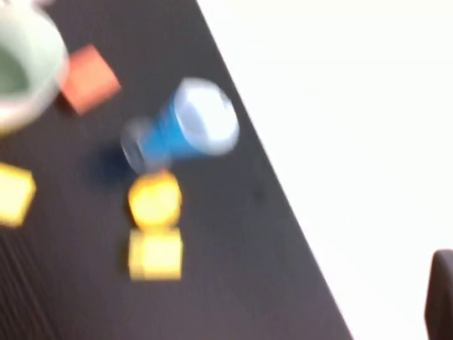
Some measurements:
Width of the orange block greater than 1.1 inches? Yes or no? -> Yes
